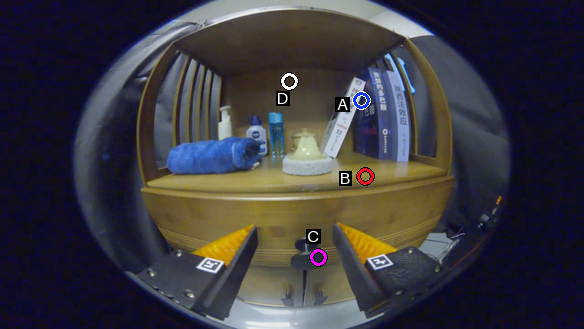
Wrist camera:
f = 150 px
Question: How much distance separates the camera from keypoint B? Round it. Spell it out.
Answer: seven inches

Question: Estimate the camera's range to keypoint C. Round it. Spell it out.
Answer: five inches

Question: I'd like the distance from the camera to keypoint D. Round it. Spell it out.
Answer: eighteen inches

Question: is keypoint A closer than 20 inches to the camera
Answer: yes

